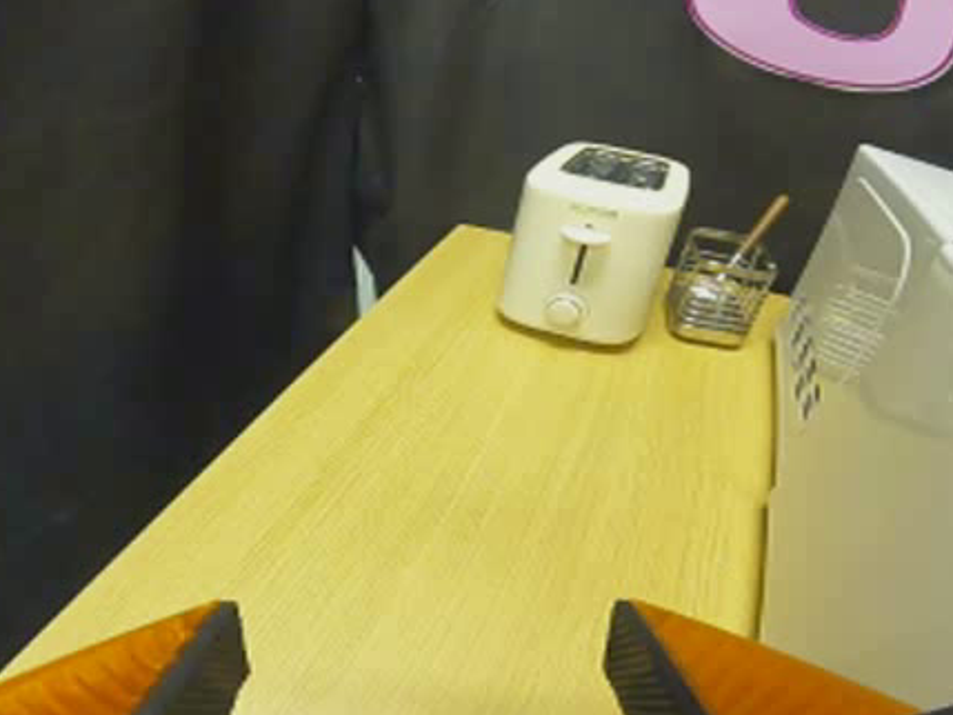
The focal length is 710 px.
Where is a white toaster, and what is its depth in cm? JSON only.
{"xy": [605, 196], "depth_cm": 49.3}
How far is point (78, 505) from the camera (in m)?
0.575
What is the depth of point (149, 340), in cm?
59.3
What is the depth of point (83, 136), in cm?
44.7
